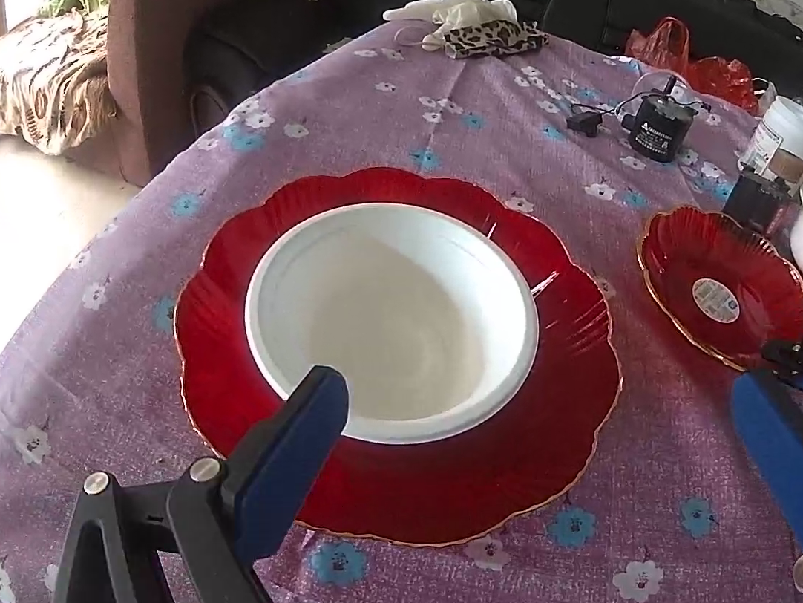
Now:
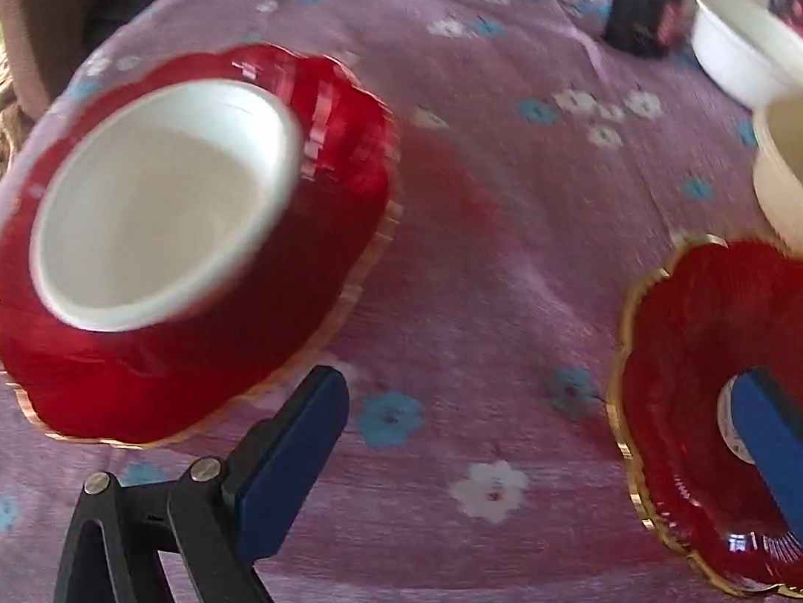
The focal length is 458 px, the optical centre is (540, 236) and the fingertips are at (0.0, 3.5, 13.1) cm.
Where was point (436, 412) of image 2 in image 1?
[606, 524]
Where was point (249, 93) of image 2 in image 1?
[479, 242]
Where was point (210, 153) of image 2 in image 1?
[423, 279]
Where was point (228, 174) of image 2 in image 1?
[439, 307]
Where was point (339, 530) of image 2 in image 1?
out of view
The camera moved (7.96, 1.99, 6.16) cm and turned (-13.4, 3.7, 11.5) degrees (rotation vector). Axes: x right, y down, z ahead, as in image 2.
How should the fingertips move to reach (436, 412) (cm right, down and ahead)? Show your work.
Same point in image 1: (606, 524)
Lens distortion: too large to triangulate
Depth ≈ 15.5 cm
Right of the camera ≈ -3.8 cm
Down from the camera ≈ 6.4 cm
From the fingertips = (right, down, depth) - fingertips = (-3.8, 6.4, 15.5) - (0.0, 3.5, 13.1) = (-3.8, 2.9, 2.4) cm
Would the fingertips close on that exact spot? no
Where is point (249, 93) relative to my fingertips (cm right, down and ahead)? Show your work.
Same point in image 1: (479, 242)
Lens distortion: too large to triangulate
Depth ≈ 16.9 cm
Right of the camera ≈ -13.1 cm
Down from the camera ≈ -6.4 cm
From the fingertips = (right, down, depth) - fingertips = (-13.1, -6.4, 16.9) - (0.0, 3.5, 13.1) = (-13.1, -9.9, 3.8) cm
Would the fingertips close on that exact spot? no
